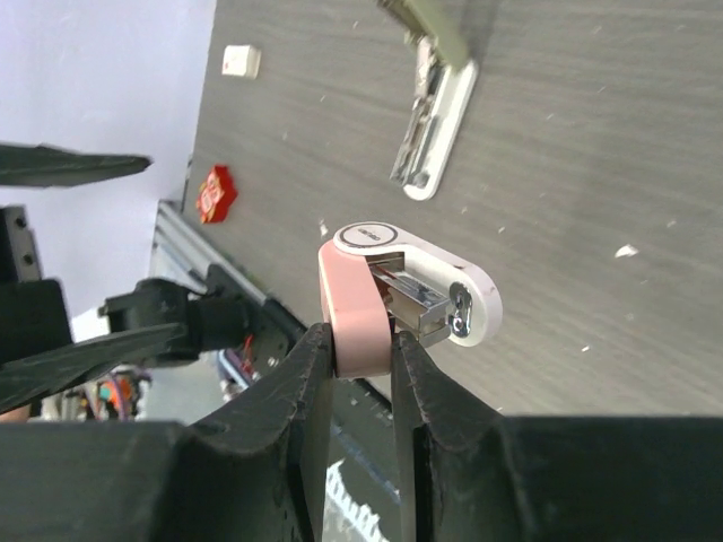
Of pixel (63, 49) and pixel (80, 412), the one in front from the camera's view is pixel (63, 49).
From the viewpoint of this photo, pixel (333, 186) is 46.6 centimeters away.
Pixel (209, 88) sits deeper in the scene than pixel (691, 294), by 39.9 centimeters.
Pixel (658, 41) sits 25.7 centimeters from the camera.
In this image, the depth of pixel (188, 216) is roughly 71.5 centimeters.
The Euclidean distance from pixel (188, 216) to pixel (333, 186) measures 33.6 centimeters.
